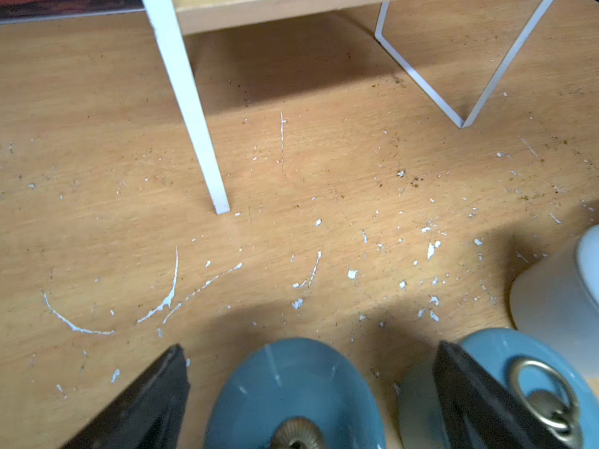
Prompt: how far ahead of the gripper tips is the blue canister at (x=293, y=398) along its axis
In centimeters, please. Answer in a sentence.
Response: The forward distance from the fingertips along the tool axis to the blue canister at (x=293, y=398) is 1 cm.

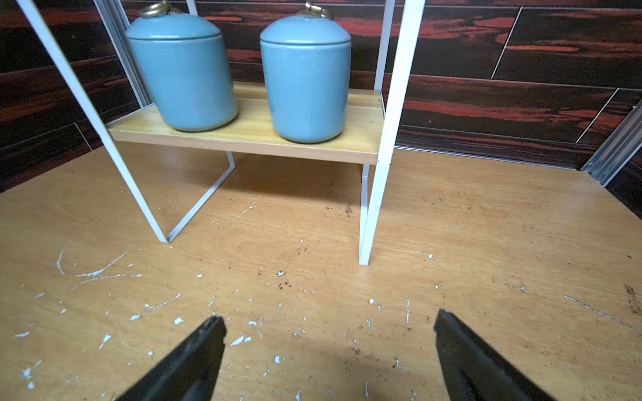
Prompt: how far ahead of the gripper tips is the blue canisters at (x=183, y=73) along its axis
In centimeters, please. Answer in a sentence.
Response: The forward distance from the fingertips along the tool axis to the blue canisters at (x=183, y=73) is 16 cm.

